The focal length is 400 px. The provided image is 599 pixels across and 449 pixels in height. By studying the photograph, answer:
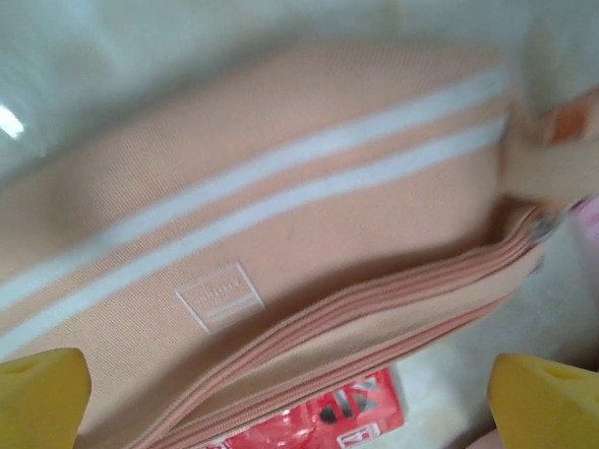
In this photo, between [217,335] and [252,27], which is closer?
[252,27]

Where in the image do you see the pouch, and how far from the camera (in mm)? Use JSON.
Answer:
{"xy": [272, 212], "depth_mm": 121}

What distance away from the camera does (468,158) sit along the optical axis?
11.8 cm

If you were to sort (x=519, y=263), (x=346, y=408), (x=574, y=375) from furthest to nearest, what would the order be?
(x=346, y=408) > (x=519, y=263) > (x=574, y=375)

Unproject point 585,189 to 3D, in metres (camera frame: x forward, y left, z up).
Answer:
(0.109, -0.077, 0.009)

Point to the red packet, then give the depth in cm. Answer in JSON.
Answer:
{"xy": [311, 431], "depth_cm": 20.3}

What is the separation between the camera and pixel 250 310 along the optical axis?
0.462 ft

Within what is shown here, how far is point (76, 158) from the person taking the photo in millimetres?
100

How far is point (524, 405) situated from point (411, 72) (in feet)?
0.27

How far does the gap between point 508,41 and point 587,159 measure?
4.3 centimetres

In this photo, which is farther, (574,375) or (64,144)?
(64,144)

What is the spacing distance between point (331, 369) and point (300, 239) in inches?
2.10

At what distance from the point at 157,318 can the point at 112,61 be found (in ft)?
0.26

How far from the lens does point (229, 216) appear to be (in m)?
0.12

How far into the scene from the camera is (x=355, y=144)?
0.11 meters

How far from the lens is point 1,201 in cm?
10.3

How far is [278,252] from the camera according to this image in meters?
0.13

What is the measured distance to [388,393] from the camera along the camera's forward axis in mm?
200

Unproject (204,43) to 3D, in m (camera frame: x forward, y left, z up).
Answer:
(0.101, 0.024, 0.046)
